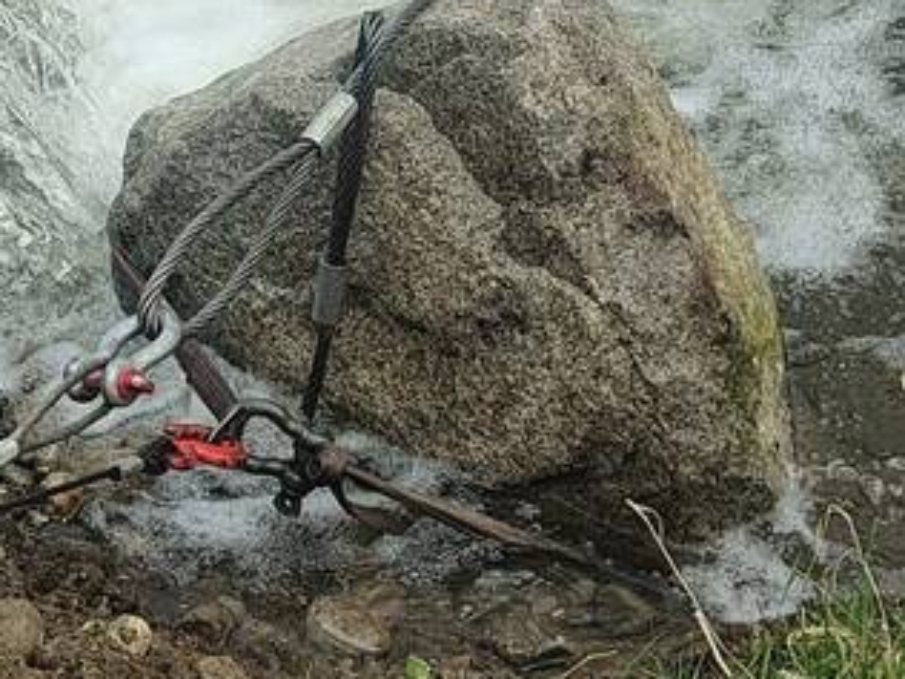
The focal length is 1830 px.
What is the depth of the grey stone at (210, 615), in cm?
399.0
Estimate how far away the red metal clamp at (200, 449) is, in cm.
351.4
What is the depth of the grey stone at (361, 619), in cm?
400.8
